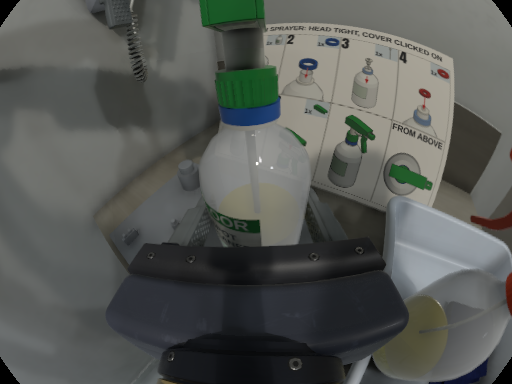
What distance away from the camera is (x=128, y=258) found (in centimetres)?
20.4

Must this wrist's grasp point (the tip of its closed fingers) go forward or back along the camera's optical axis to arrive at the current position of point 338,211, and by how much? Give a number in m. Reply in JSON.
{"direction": "forward", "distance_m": 0.090}

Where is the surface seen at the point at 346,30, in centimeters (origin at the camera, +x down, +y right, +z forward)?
(-27.7, 15.5, 20.0)

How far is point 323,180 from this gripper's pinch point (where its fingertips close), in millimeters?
159

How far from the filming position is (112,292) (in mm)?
344

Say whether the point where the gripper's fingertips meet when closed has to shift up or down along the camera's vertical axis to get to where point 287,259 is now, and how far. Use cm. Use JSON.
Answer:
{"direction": "down", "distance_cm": 2.0}

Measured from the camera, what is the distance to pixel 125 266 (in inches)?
7.96

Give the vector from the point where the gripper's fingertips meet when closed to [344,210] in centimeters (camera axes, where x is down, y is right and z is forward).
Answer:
(2.1, 13.2, 9.0)

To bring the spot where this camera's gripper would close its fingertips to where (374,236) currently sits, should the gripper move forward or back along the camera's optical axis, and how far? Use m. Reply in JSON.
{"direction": "forward", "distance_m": 0.051}

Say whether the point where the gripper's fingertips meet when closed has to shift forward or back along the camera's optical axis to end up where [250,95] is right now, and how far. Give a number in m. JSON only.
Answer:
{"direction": "back", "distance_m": 0.086}

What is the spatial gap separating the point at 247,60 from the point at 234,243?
116 mm

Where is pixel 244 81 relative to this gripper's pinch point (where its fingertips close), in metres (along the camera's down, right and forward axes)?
(-0.057, -0.007, -0.091)

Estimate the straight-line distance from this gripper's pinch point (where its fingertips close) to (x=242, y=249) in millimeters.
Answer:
91

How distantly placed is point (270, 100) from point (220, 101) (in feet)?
0.09

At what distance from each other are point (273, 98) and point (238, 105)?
0.74 inches

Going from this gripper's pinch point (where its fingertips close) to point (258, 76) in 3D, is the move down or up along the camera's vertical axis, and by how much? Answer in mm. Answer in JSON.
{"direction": "up", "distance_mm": 60}

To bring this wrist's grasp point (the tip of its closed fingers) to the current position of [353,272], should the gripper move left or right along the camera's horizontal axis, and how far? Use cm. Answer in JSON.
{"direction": "right", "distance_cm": 3.5}

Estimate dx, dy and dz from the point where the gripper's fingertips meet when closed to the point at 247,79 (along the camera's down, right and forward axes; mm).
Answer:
(-58, -6, -91)

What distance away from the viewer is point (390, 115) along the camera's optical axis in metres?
0.21

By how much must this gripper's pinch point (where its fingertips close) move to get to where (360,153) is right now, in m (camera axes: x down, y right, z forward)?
(-0.065, 0.157, 0.079)
